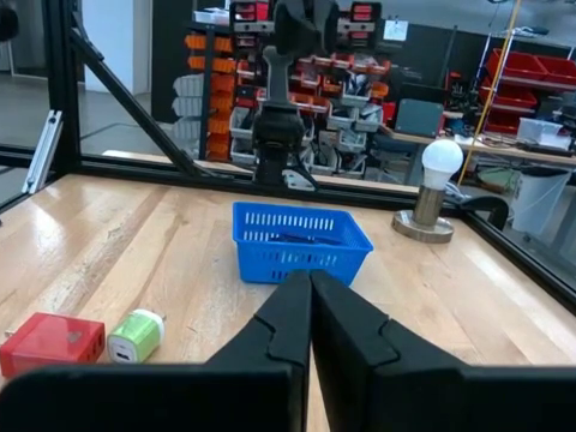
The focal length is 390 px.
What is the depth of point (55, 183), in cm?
63.5
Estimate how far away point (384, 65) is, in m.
2.101
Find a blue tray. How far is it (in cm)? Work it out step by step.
Pixel: (285, 251)
Opposite edges: (236, 242), (371, 245)
Size in pixels = sqrt((371 - 236)^2 + (245 - 242)^2) = 135 px
Physical size: about 15.0 cm
Depth = focal length * physical size / size in pixels = 390 * 15.0 / 135 = 43.3 cm
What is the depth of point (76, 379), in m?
0.035
